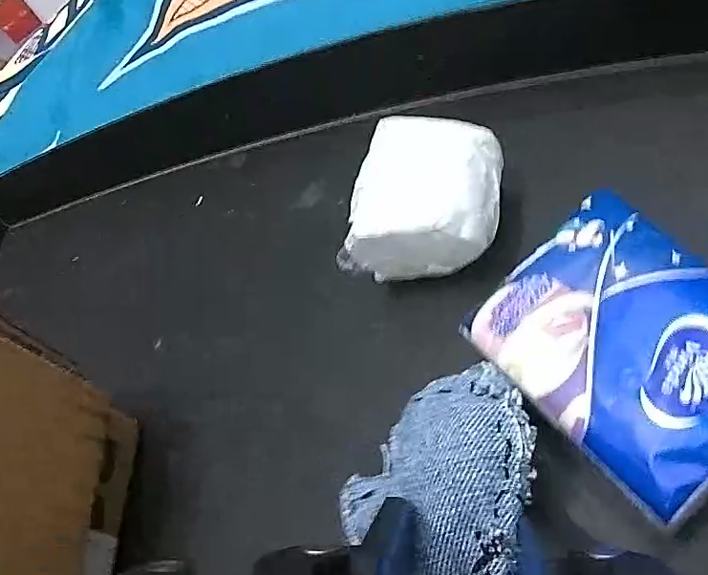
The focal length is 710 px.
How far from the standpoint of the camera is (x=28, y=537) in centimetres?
17.8

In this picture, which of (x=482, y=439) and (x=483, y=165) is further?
(x=483, y=165)

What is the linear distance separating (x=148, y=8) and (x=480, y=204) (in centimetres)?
34.0

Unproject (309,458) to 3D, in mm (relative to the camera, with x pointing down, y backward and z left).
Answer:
(49, -200, 13)

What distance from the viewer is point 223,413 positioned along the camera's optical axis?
0.225 m

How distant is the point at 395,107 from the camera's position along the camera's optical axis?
0.825 ft

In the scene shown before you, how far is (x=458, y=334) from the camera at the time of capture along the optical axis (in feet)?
0.640

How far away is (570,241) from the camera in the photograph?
0.546ft

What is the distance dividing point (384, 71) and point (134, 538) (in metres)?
0.179

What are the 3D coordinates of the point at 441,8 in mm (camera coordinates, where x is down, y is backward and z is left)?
(-118, -282, -34)

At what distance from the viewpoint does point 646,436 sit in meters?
0.137

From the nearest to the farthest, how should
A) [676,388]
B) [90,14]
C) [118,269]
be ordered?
1. [676,388]
2. [118,269]
3. [90,14]

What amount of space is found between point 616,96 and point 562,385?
0.106 meters

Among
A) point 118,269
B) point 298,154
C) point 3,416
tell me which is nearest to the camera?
point 3,416

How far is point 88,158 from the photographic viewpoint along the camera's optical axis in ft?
1.026

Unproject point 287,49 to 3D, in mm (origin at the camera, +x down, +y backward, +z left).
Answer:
(-112, -322, 34)

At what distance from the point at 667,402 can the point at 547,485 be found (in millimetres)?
40

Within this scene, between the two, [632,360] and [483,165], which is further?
[483,165]

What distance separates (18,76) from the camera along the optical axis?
48.2 cm

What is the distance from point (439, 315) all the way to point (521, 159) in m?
0.056

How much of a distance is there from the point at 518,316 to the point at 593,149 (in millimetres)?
70

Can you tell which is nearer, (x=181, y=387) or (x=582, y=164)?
(x=582, y=164)

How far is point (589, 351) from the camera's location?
0.495 ft
